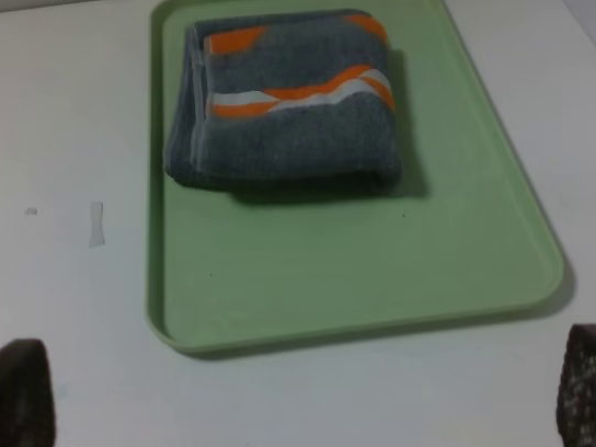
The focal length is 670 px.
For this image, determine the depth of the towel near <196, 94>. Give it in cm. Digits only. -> 50.2
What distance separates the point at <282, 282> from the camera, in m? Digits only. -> 0.441
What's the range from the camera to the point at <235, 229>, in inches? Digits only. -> 18.4
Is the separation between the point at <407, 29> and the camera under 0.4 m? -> nope
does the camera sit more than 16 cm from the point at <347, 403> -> yep
